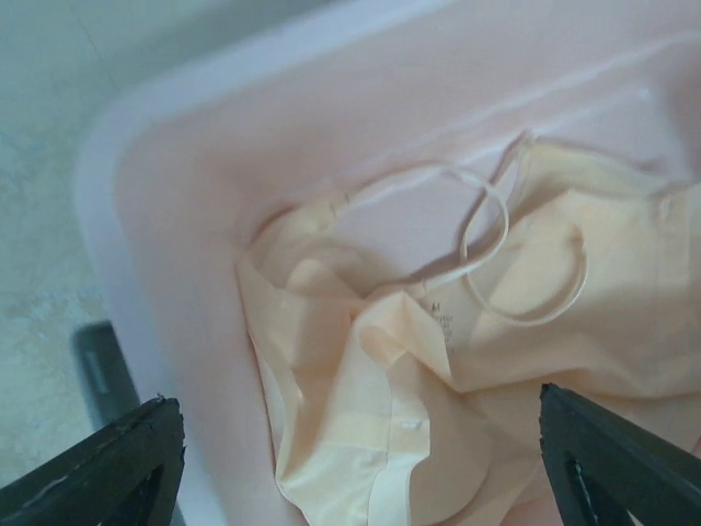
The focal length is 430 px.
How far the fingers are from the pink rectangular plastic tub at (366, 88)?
11 centimetres

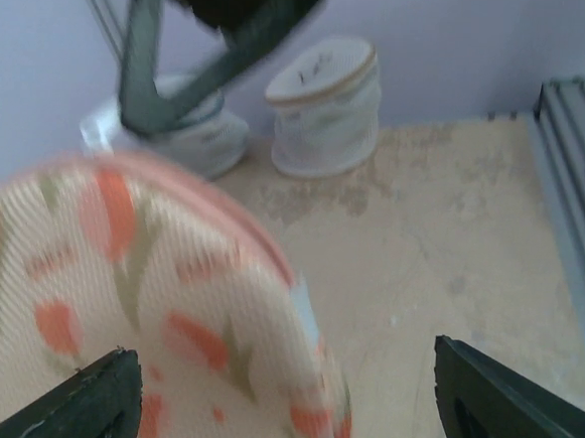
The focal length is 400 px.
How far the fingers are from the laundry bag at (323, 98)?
45 centimetres

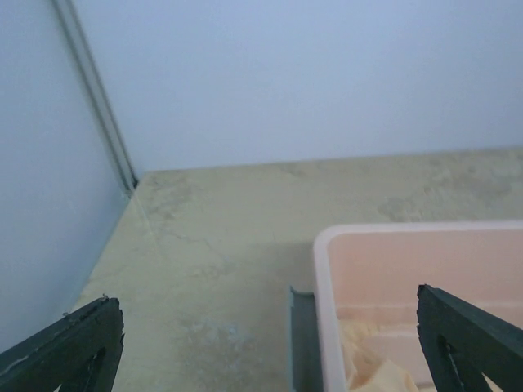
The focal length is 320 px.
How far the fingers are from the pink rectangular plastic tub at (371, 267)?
24 centimetres

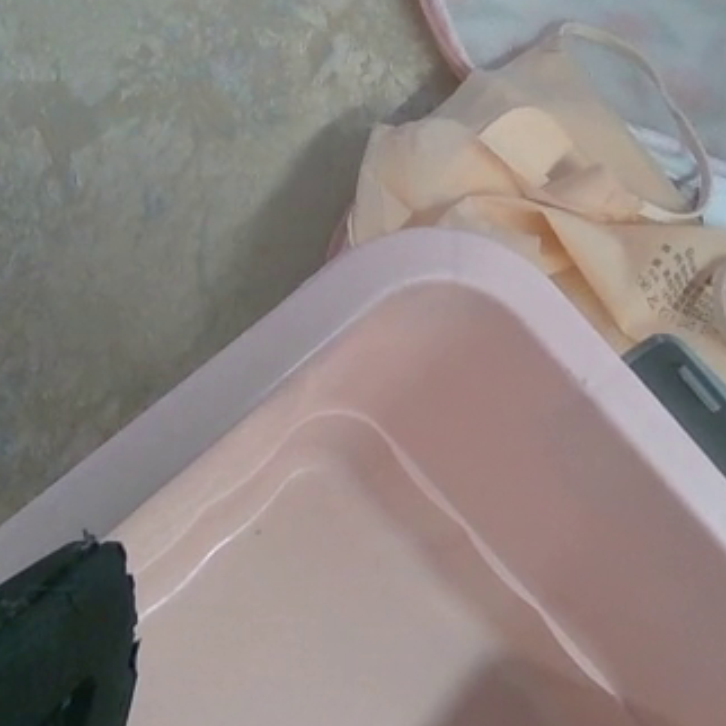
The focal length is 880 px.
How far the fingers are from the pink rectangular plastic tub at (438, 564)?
21 centimetres

